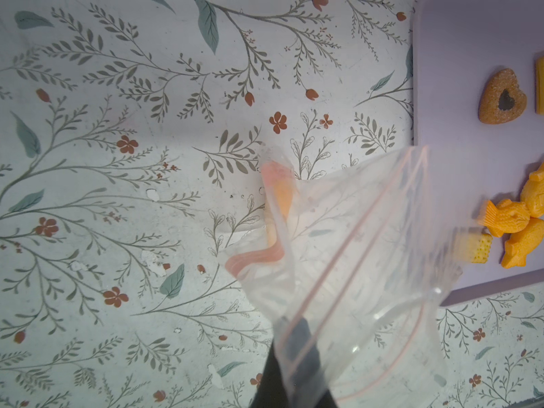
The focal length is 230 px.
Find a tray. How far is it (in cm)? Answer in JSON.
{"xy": [473, 38], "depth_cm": 22.1}
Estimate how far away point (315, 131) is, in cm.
21.1
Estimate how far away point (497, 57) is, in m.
0.228
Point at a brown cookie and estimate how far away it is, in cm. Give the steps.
Position in the image: (503, 104)
Edges: (478, 109), (519, 88)
Apparent span = sqrt((519 - 478)**2 + (109 - 88)**2) = 46 px
Physical span ~ 4.4 cm
Depth = focal length * physical span / apparent span = 230 * 4.4 / 46 = 22.0 cm
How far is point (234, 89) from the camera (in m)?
0.194
